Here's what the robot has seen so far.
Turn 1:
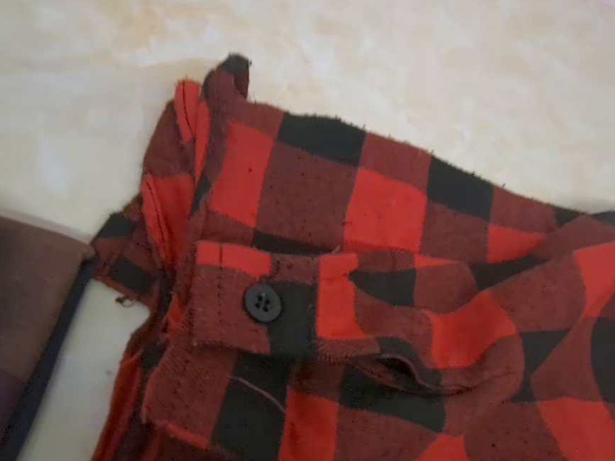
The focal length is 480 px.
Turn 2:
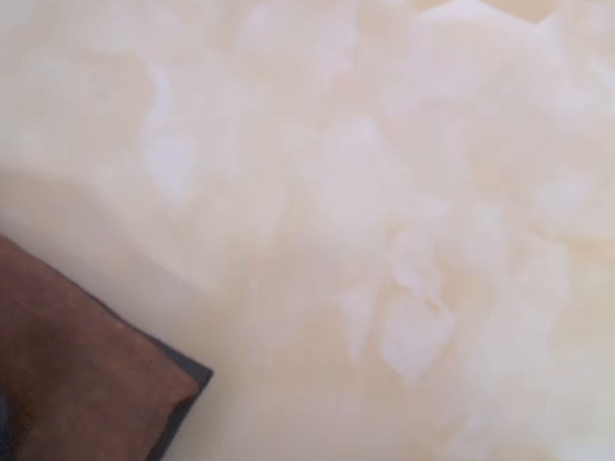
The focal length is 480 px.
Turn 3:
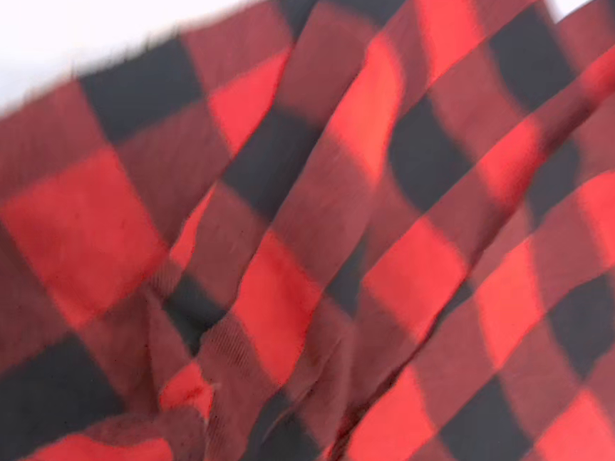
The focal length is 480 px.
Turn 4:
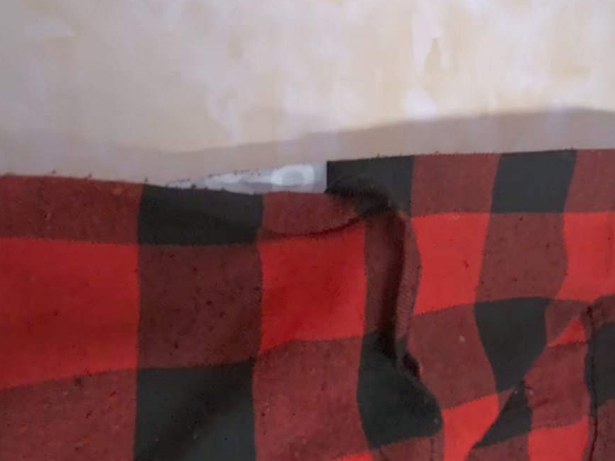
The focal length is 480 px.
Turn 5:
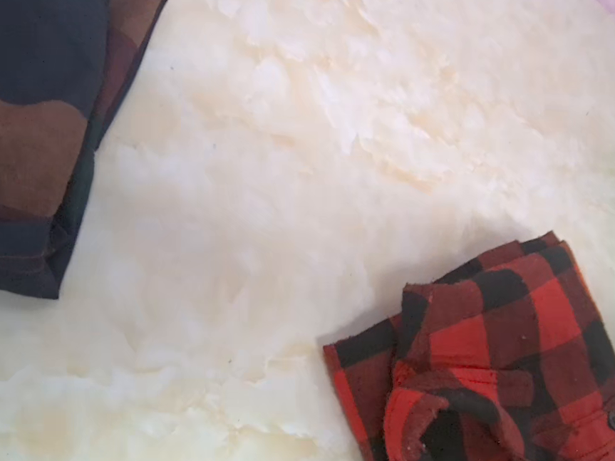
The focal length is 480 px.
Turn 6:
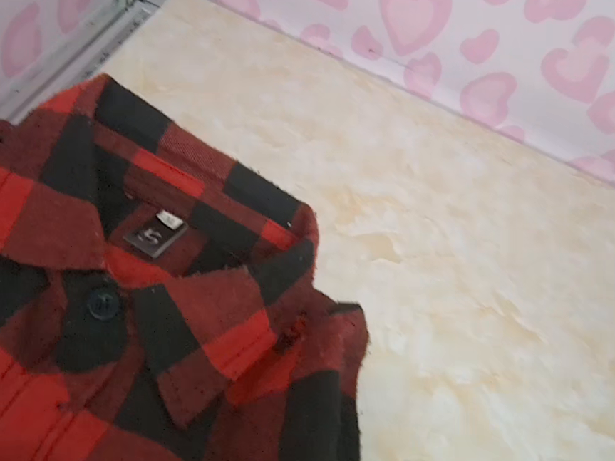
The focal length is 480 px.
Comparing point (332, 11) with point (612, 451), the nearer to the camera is point (612, 451).
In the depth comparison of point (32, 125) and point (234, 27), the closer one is point (32, 125).
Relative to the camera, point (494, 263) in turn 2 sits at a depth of 4.2 in.
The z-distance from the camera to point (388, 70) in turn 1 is 11.5 in.
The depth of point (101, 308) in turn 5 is 9.3 in.
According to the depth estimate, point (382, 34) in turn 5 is 15.8 in from the camera.
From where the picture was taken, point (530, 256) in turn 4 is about 8.1 in away.
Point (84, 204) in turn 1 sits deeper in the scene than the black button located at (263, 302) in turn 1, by 1.7 in.
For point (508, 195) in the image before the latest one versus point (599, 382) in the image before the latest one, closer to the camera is point (599, 382) in the image before the latest one.
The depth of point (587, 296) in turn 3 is 8.8 in.
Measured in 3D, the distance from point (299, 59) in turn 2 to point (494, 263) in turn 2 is 2.4 in.
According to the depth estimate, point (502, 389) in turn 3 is 8.0 in from the camera.
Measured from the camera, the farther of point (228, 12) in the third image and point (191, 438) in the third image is point (228, 12) in the third image.
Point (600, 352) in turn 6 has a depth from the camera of 14.9 in.
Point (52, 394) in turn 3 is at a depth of 5.7 in.
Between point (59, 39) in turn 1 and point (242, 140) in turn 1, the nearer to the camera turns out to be point (242, 140) in turn 1.
